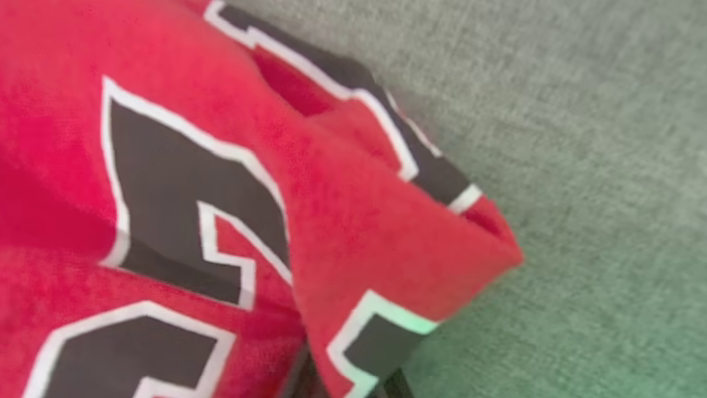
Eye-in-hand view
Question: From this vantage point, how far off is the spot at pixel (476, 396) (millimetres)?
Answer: Maybe 84 millimetres.

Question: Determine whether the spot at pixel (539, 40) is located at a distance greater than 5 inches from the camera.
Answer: no

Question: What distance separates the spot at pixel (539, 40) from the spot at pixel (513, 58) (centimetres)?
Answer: It comes to 0.5 centimetres.

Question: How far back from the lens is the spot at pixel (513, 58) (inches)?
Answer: 3.5 inches from the camera.

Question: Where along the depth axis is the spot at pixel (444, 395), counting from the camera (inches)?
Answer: I'd say 3.4 inches.

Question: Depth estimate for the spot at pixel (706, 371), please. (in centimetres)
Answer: 7.6 centimetres or so.

